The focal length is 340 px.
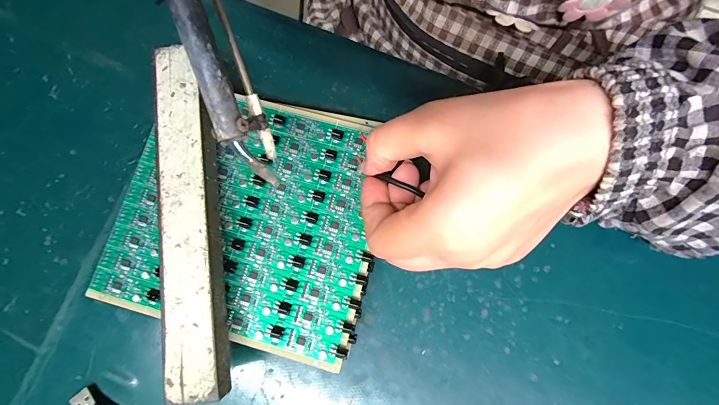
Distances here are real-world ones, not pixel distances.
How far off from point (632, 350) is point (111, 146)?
14.44 inches

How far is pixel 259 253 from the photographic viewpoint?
20.1 centimetres

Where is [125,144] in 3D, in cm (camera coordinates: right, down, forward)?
(-16.5, -4.1, 24.1)

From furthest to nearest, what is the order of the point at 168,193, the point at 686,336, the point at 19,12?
the point at 19,12
the point at 686,336
the point at 168,193

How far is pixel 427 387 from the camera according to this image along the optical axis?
0.21 metres

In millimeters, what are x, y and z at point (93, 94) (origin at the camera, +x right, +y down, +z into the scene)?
(-195, -79, 250)

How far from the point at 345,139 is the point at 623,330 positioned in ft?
0.68

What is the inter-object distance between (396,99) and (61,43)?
0.836ft

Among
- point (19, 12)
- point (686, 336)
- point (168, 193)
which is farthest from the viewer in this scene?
point (19, 12)

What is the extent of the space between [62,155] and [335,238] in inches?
8.15

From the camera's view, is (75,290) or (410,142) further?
(75,290)

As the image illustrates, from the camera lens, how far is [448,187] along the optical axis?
0.14m

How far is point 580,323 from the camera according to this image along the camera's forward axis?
210 millimetres

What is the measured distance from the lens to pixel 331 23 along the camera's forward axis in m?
0.35

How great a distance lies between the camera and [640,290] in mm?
212

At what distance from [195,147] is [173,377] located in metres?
0.12

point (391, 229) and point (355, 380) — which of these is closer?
point (391, 229)

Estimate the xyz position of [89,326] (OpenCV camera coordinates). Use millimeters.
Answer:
(-174, 80, 221)

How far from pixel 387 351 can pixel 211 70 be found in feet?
0.59

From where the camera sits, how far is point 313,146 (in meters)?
0.21

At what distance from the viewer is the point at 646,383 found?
0.20 metres

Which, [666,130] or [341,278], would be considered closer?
[666,130]

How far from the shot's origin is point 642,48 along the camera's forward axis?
0.16 meters
